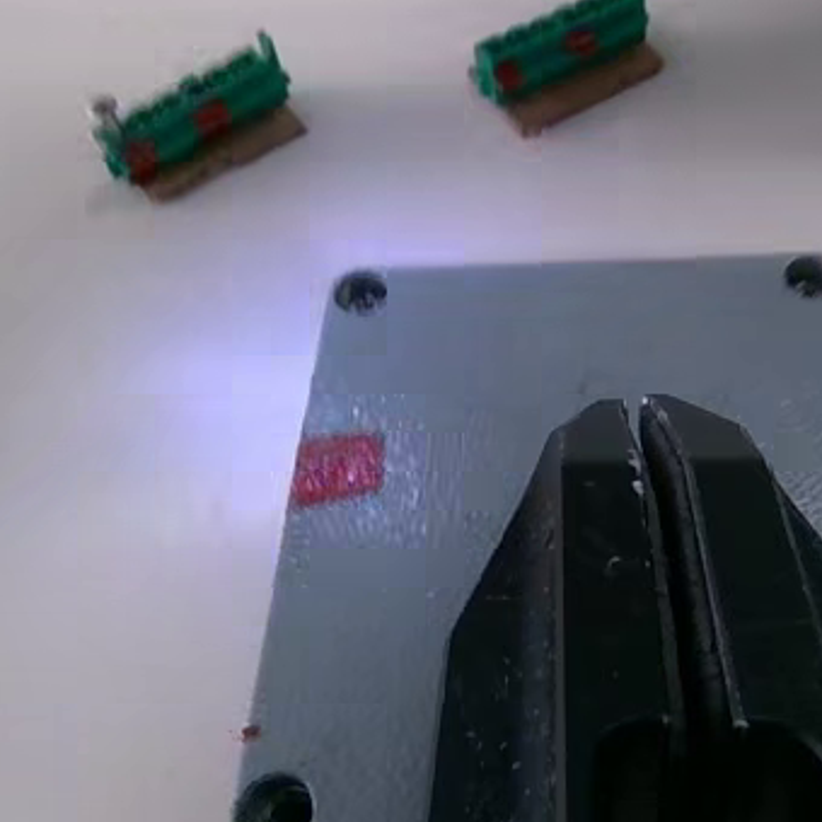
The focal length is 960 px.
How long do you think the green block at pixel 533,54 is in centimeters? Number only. 4.6
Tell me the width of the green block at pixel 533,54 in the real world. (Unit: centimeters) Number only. 1.5
